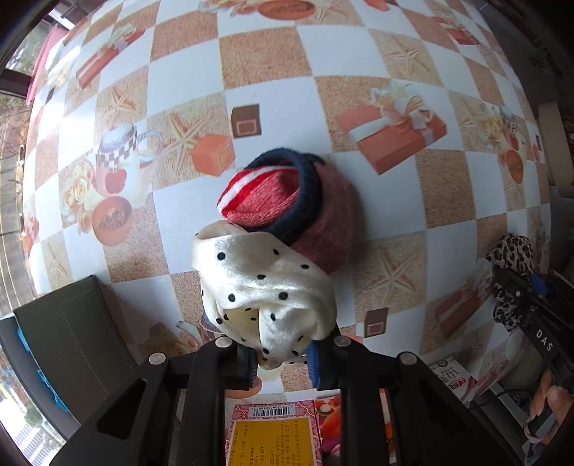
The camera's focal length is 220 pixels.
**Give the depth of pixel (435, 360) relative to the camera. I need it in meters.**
around 0.162 meters

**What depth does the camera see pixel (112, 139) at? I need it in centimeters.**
around 12.7 centimeters

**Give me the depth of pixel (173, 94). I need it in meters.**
around 0.123 meters

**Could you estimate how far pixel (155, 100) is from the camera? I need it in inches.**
around 4.9 inches

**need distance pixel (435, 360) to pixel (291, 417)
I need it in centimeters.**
around 15.3 centimeters

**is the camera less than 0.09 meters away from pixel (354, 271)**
no

